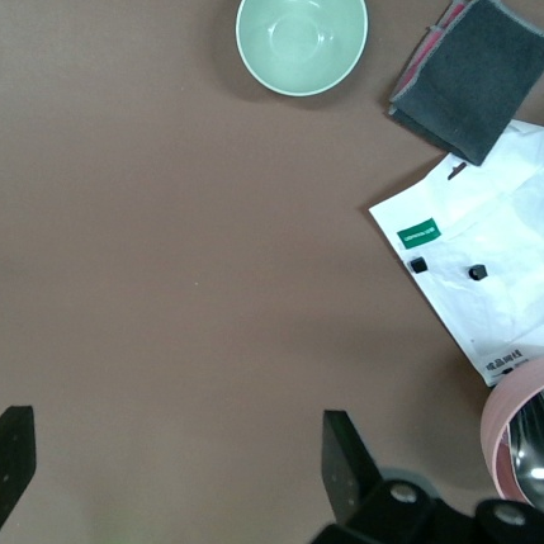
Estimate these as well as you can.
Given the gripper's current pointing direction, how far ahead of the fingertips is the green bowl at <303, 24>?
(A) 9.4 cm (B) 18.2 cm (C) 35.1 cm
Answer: C
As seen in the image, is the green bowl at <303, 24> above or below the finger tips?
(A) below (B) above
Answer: B
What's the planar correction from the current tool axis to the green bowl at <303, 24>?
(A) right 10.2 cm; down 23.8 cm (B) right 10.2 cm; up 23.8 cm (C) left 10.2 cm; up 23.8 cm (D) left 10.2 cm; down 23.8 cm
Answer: B
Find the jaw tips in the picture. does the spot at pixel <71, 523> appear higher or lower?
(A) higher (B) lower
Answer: B
